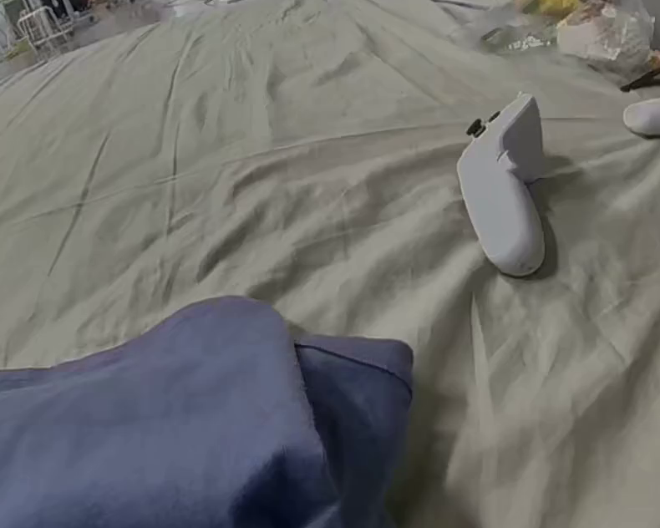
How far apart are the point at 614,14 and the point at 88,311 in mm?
570

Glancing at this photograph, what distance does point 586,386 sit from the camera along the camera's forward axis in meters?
0.18

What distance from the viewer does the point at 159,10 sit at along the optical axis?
14.473 ft

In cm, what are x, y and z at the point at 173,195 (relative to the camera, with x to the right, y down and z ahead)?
(-10.6, -5.1, 31.8)

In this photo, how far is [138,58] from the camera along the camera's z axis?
2.161 feet

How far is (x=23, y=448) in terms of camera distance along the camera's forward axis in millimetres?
133

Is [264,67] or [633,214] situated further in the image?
[264,67]

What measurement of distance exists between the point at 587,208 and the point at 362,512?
0.23 metres

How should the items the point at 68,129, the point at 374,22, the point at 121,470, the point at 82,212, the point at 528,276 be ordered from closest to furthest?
the point at 121,470
the point at 528,276
the point at 82,212
the point at 68,129
the point at 374,22

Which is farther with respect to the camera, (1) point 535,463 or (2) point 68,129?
(2) point 68,129

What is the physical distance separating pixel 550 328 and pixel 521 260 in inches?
1.52

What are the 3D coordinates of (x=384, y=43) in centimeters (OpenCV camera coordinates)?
(6.7, -25.8, 52.1)

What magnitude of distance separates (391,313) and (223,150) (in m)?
0.21

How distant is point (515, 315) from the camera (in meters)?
0.21

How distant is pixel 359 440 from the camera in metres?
0.14

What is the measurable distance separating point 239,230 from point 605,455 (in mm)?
219

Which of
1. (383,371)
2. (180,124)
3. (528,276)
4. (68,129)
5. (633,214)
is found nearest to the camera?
(383,371)

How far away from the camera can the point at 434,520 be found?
141 mm

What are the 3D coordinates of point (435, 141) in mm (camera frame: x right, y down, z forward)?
(76, -89, 333)

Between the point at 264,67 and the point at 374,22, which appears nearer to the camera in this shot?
the point at 264,67

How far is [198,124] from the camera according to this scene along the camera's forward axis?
15.91 inches

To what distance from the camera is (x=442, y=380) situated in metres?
0.18

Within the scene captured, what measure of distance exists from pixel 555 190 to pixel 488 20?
0.41 meters
